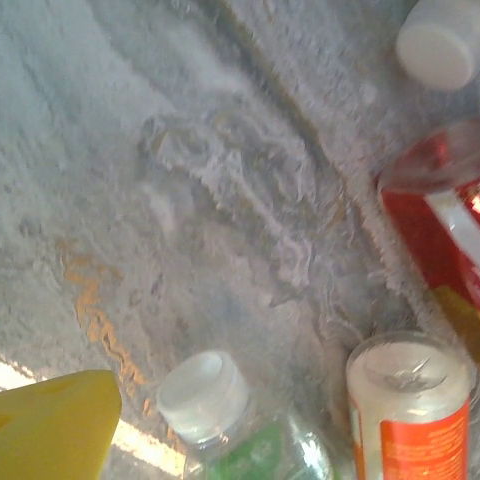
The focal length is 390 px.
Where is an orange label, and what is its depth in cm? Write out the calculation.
Position in the image: (418, 450)
Edges: (381, 440), (466, 440)
Span in the image = 466 - 381 = 85 px
Actual span: about 4.0 cm
Distance from the camera = focal length * actual span / span in the image = 390 * 4.0 / 85 = 18.4 cm
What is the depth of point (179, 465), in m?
0.187
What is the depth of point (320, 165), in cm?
19.2
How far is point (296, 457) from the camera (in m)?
0.197
